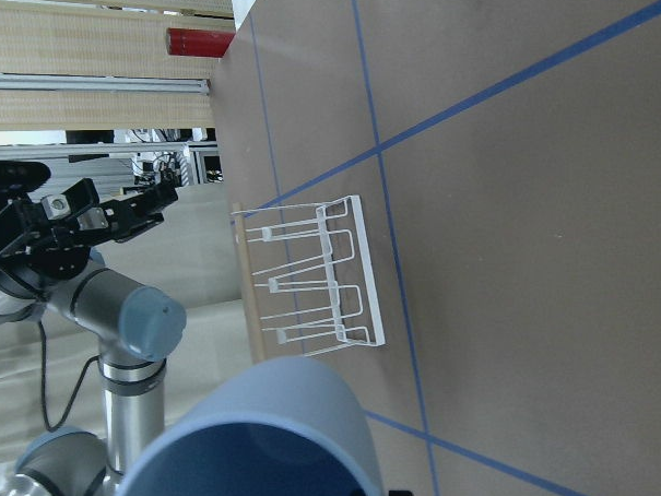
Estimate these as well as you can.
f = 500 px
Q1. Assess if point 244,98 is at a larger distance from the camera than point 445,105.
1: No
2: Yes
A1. 2

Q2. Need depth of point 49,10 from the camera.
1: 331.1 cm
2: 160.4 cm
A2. 2

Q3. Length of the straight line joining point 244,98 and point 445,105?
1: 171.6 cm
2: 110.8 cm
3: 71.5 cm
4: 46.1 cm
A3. 3

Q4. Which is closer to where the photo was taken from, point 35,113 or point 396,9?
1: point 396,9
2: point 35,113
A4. 1

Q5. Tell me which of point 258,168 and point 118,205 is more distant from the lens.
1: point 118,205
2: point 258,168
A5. 2

